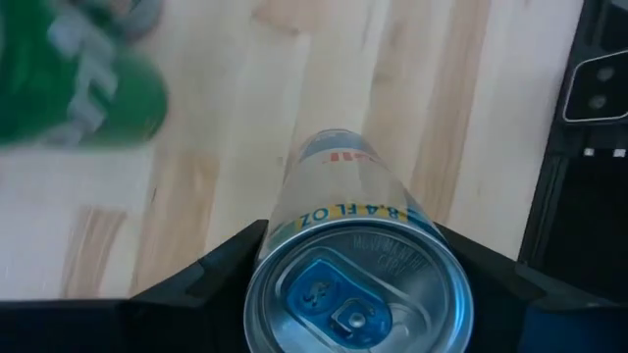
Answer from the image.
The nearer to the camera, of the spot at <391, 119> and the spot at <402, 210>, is the spot at <402, 210>.
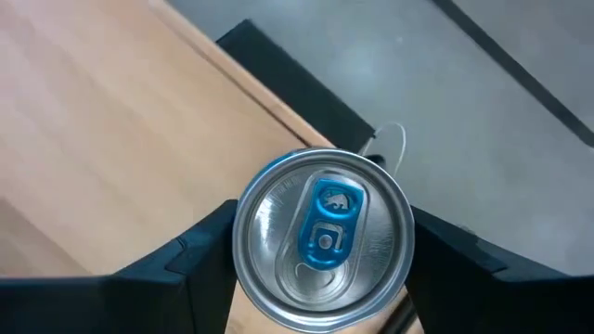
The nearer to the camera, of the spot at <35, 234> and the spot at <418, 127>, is the spot at <35, 234>.
